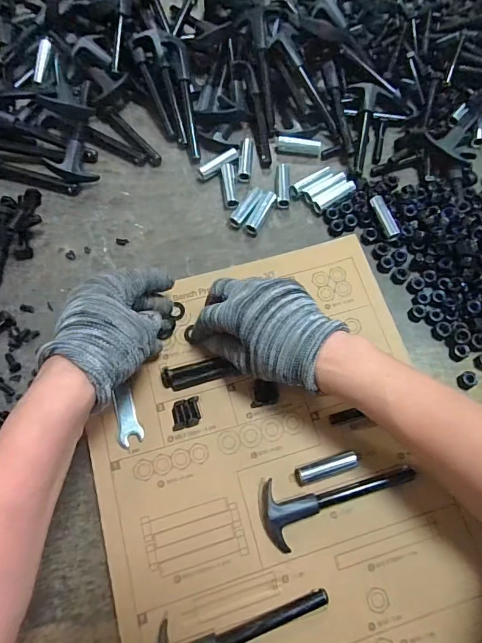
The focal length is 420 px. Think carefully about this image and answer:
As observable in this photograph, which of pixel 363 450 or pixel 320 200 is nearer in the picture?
pixel 363 450

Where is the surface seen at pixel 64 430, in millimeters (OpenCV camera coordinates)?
(-111, 69, 268)

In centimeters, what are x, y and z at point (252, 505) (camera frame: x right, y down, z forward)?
(1.0, 15.5, 34.5)

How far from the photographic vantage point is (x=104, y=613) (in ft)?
1.076

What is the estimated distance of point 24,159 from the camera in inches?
19.48

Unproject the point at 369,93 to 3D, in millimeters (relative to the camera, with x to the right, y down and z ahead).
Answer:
(155, -273, 504)

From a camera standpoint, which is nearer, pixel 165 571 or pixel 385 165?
pixel 165 571

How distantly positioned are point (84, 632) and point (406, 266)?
0.440m

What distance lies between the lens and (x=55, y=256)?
45.5 cm

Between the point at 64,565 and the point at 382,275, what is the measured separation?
397 mm

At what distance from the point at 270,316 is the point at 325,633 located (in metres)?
0.247

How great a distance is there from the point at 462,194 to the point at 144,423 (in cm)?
41.5

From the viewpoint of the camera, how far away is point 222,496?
348 millimetres

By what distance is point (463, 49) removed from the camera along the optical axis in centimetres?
49.2

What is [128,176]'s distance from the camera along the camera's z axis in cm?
49.4

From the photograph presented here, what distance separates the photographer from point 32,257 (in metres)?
0.454

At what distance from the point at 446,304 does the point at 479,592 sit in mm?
255

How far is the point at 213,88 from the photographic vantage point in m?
0.530

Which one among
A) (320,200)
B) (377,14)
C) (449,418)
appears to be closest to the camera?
(449,418)

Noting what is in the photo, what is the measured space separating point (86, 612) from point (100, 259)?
0.320 meters

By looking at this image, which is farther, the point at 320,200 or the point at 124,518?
the point at 320,200

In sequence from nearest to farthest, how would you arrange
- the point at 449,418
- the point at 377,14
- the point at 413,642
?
1. the point at 449,418
2. the point at 413,642
3. the point at 377,14

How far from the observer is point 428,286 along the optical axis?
0.426 m
